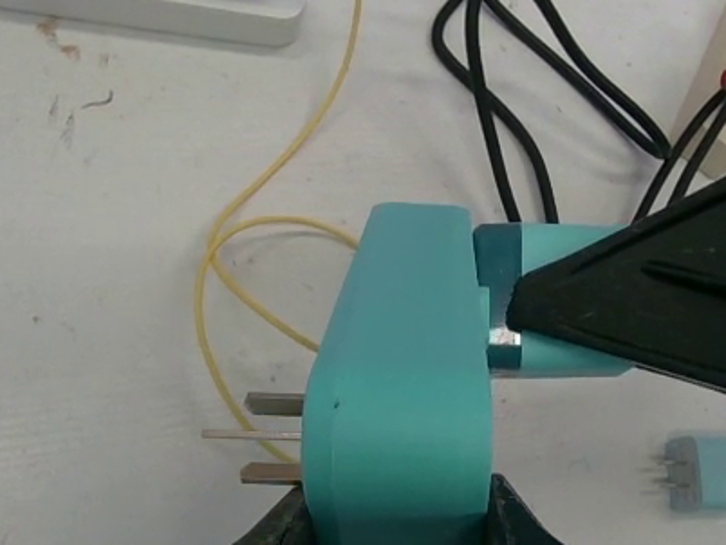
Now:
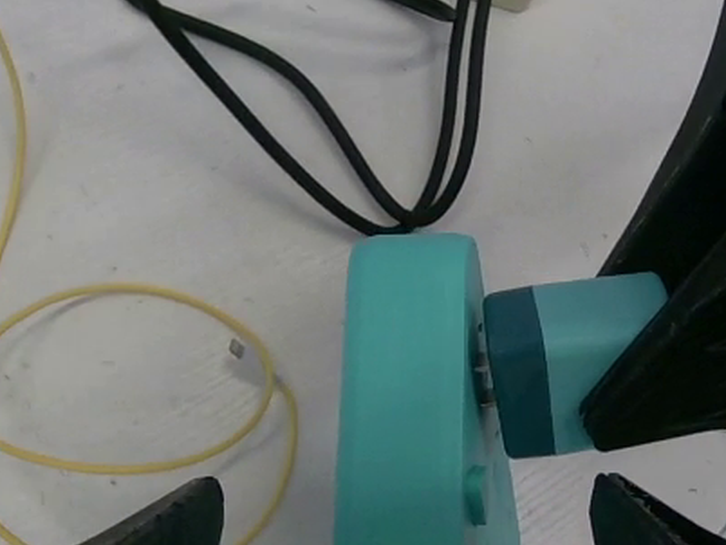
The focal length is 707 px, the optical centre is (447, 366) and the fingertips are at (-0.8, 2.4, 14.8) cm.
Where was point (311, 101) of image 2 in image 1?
[535, 169]
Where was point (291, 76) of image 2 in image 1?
[526, 144]
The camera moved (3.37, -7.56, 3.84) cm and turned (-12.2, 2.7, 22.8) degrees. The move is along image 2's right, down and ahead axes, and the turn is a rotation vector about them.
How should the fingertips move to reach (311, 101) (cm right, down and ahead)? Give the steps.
Match in image 1: (535, 169)
Lens distortion: small
With the camera's turn undone = (535, 169) rotated by (12.2, -2.7, -22.8) degrees = (387, -16)
Shift in y = -16 - 101 = -117 px
Pixels from centre = -16 - 366 = -382 px
Depth = (focal length * move down - pixels from centre * move ahead) / shift = (707 * (-7.56) - (-382) * 3.84) / (-117) = (-5344.92 - (-1466.88)) / (-117) = -3878.04 / (-117) = 33.1 cm
Right of the camera = (x - centre x) * depth / focal length = (311 - 447) * 33.1 / 707 = -6.4 cm
Down from the camera = (y - centre y) * depth / focal length = (101 - 366) * 33.1 / 707 = -12.4 cm
Offset = (right, down, depth) - fingertips = (-6.4, -12.4, 33.1) - (-0.8, 2.4, 14.8) = (-5.6, -14.8, 18.3) cm
Would closing now pinch that exact spot? no
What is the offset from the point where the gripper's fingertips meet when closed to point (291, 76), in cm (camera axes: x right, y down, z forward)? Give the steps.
Match in image 1: (526, 144)
Lens distortion: small
With the camera's turn undone = (526, 144) rotated by (12.2, -2.7, -22.8) degrees = (367, -40)
Shift in y = -40 - 76 = -116 px
Pixels from centre = -40 - 366 = -406 px
Depth = (focal length * move down - pixels from centre * move ahead) / shift = (707 * (-7.56) - (-406) * 3.84) / (-116) = (-5344.92 - (-1559.04)) / (-116) = -3785.88 / (-116) = 32.6 cm
Right of the camera = (x - centre x) * depth / focal length = (291 - 447) * 32.6 / 707 = -7.2 cm
Down from the camera = (y - centre y) * depth / focal length = (76 - 366) * 32.6 / 707 = -13.4 cm
Offset = (right, down, depth) - fingertips = (-7.2, -13.4, 32.6) - (-0.8, 2.4, 14.8) = (-6.4, -15.8, 17.8) cm
Would closing now pinch that exact spot? no
